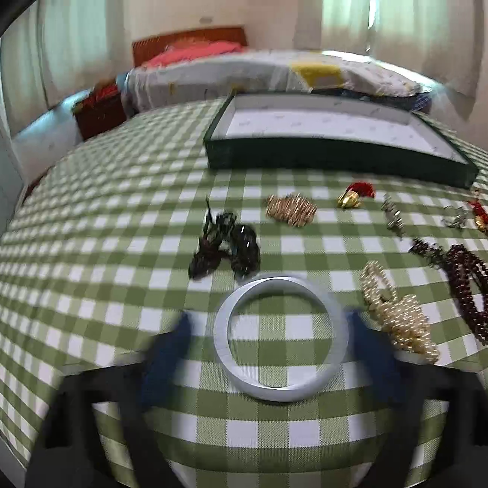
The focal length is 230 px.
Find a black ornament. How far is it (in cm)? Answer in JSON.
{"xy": [226, 247], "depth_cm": 14.3}
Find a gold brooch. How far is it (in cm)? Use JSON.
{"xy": [291, 211], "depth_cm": 17.0}
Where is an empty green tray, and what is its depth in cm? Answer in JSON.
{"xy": [335, 153], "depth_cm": 19.7}
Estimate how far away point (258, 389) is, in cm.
9.4
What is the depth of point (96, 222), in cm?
17.4
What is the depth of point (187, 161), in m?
0.231
